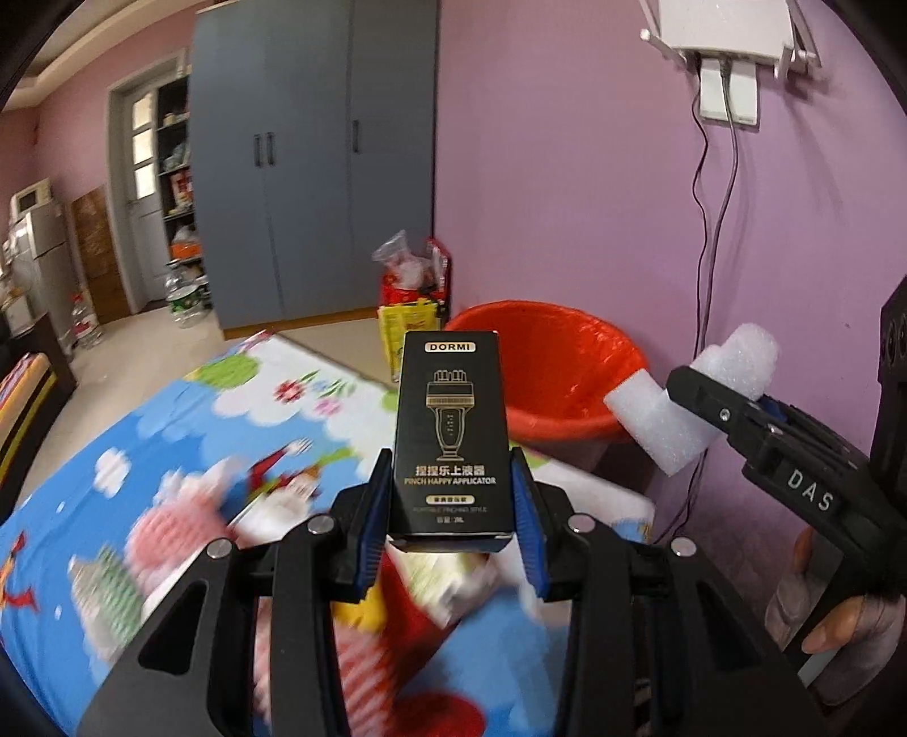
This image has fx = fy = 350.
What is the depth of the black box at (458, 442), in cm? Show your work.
Physical span ≈ 3.8 cm
Opposite edges: (394, 442), (508, 442)
Apparent span = 508 - 394 = 114 px
Distance from the camera = focal length · physical span / apparent span = 350 · 3.8 / 114 = 11.7 cm
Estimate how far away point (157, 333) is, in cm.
177.3
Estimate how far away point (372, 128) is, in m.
1.295
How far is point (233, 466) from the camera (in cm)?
25.5
